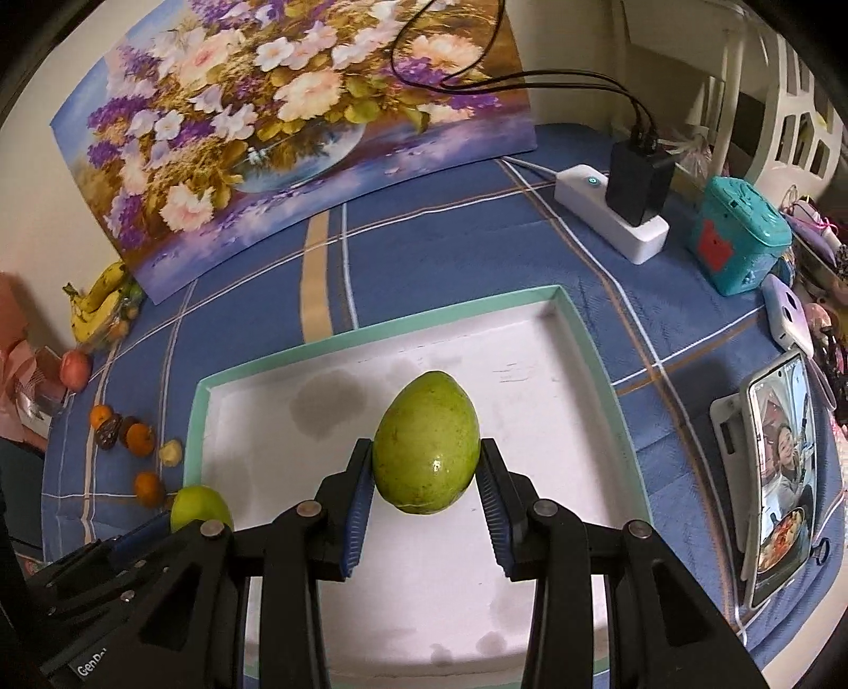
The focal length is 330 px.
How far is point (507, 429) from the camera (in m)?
0.19
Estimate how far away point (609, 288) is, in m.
0.21
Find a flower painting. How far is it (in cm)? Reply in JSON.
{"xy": [228, 120], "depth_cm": 23.6}
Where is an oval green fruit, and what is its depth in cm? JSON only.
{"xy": [425, 453], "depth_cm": 9.3}
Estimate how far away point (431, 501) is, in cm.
9.4
